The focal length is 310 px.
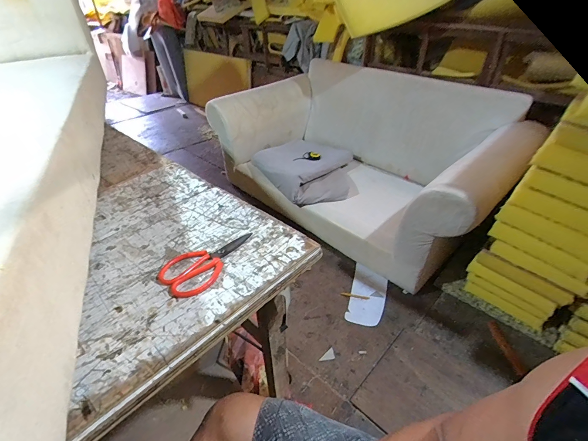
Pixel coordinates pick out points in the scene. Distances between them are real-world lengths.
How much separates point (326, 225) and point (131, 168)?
98.1 centimetres

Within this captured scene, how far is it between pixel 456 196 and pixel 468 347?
1.972ft

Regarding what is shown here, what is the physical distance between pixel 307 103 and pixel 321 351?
5.481 ft

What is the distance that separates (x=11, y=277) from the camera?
1.069ft

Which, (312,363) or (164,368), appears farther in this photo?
(312,363)

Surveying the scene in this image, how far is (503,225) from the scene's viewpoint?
1105 mm

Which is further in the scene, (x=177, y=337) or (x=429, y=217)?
(x=429, y=217)

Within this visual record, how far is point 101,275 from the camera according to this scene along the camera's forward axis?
577 mm

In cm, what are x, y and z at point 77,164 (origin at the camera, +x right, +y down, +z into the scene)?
(-45.0, -11.5, 64.9)

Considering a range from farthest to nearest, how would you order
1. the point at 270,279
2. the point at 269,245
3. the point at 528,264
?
the point at 528,264 → the point at 269,245 → the point at 270,279

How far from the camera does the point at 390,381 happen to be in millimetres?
1108

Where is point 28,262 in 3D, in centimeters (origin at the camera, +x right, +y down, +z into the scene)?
(-30.8, 4.9, 36.2)

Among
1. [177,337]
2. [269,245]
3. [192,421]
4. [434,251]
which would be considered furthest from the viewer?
[434,251]

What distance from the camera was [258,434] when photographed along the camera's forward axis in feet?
1.331

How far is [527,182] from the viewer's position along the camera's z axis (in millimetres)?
1002

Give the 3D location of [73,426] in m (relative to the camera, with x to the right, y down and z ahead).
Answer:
(-0.263, 0.246, 0.373)

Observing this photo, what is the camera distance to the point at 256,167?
6.187ft

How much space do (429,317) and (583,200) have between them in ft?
2.255

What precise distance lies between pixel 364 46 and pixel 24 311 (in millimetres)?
2342

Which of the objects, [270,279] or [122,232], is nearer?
[270,279]

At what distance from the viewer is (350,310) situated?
1.360 meters

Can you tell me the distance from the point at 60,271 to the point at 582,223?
1.305 meters

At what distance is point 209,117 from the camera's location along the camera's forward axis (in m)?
1.913
